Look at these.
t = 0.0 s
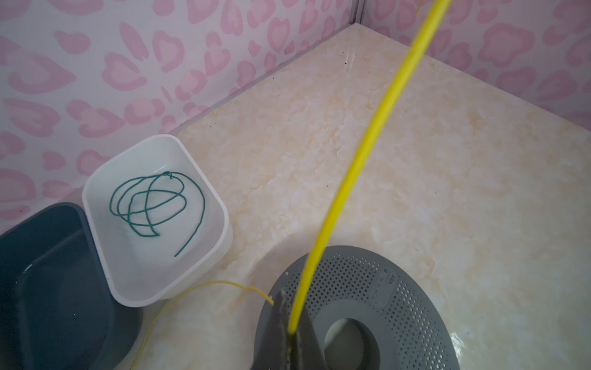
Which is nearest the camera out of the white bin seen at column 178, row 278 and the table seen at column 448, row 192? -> white bin
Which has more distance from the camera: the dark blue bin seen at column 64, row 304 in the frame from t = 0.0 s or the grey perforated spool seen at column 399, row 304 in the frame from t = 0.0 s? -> dark blue bin
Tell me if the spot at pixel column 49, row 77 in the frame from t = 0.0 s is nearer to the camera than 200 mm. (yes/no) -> No
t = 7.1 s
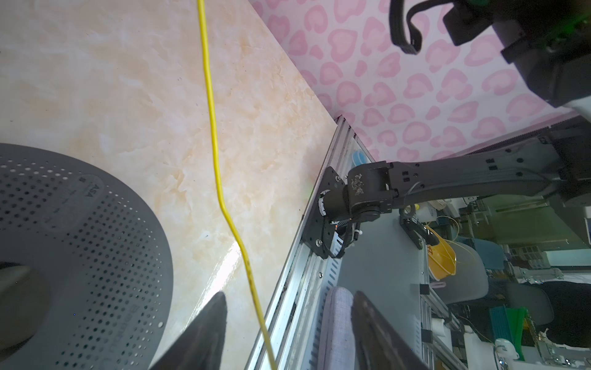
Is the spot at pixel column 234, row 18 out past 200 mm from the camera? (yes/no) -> Yes
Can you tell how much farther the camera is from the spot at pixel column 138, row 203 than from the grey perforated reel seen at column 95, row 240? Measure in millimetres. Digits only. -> 24
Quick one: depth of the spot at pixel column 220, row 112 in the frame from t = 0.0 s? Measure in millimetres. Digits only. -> 482
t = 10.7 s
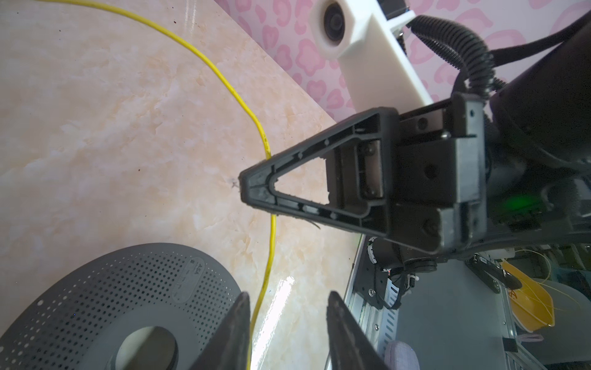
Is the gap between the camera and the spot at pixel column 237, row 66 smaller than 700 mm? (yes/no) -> Yes
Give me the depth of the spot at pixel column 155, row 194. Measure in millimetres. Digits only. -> 301
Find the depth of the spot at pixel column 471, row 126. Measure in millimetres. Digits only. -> 91
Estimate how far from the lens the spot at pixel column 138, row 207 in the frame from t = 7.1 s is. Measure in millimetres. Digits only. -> 180
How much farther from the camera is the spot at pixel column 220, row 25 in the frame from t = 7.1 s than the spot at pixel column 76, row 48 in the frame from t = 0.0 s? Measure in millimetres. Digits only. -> 88
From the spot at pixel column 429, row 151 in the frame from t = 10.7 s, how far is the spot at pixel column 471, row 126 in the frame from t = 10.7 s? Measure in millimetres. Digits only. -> 18
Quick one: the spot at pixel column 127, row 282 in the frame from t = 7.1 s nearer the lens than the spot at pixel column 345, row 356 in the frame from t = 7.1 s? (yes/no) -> Yes
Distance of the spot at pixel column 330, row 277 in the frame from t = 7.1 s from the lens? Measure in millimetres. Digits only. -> 407
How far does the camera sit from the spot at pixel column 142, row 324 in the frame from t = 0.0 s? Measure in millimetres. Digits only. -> 290
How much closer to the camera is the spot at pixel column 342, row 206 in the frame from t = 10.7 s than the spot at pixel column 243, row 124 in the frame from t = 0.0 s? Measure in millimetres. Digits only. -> 327
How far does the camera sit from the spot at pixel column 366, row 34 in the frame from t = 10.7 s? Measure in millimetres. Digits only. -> 119
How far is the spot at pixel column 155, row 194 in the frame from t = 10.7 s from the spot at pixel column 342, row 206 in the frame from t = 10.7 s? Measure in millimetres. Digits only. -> 284
